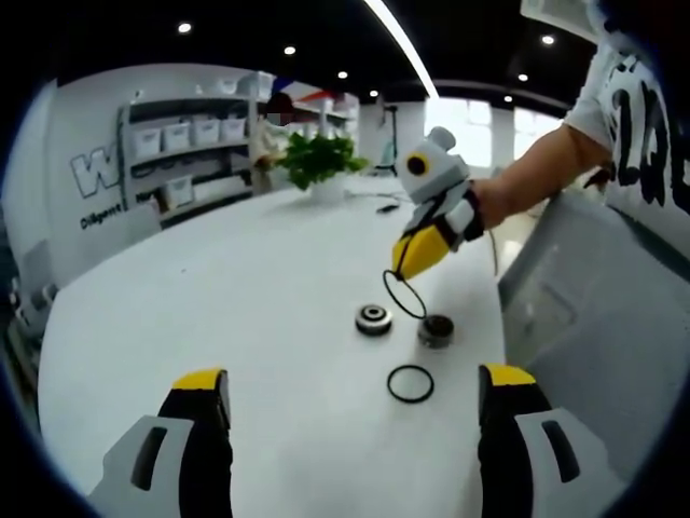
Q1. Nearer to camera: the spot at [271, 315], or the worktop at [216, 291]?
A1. The spot at [271, 315].

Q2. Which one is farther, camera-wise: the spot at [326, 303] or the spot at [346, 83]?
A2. The spot at [346, 83].

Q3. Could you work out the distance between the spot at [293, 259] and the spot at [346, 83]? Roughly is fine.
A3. 523 cm.

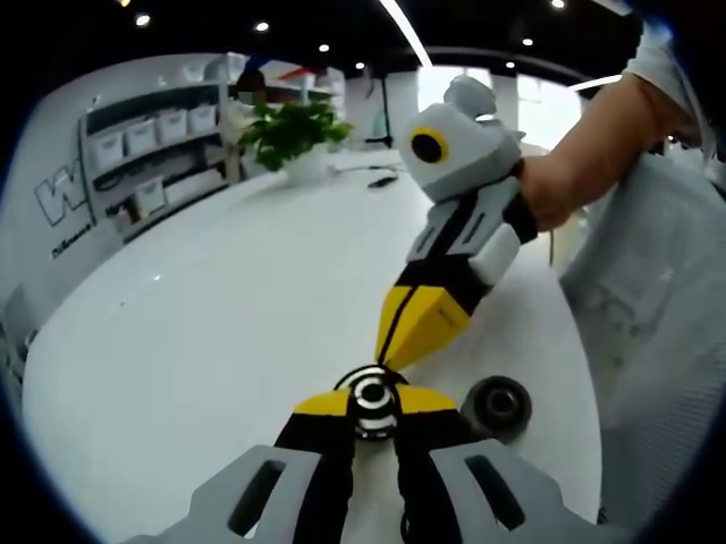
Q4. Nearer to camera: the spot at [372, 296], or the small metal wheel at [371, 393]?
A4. The small metal wheel at [371, 393].

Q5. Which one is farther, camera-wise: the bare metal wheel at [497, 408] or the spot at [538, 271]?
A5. The spot at [538, 271].

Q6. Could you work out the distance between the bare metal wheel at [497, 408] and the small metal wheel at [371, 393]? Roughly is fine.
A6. 7 cm.

